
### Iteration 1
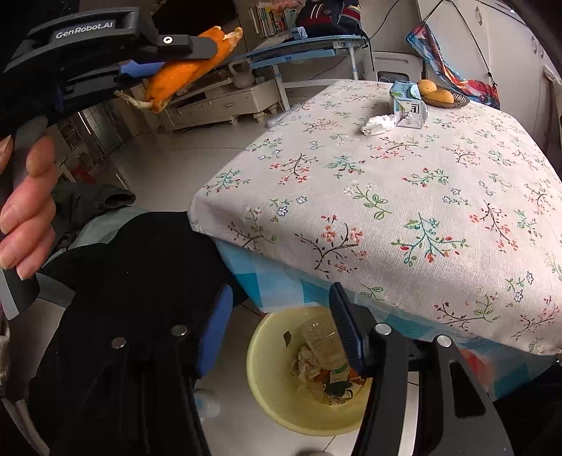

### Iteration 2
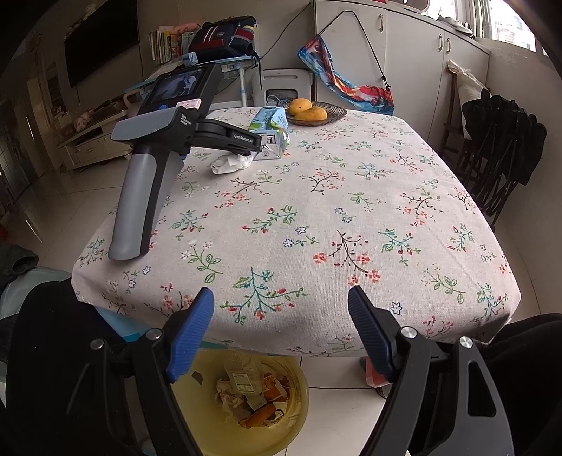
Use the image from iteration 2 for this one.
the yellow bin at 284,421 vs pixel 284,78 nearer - The yellow bin at 284,421
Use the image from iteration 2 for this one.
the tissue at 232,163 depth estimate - 23.7cm
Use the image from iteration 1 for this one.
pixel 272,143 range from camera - 26.0cm
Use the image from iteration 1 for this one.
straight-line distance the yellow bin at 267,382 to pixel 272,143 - 34.0cm
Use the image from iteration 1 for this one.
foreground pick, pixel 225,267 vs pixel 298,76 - Pixel 225,267
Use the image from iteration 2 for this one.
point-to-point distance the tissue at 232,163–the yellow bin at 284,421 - 47.9cm
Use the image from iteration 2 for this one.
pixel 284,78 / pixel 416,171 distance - 113.0cm
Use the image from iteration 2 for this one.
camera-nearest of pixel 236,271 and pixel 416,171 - Pixel 236,271
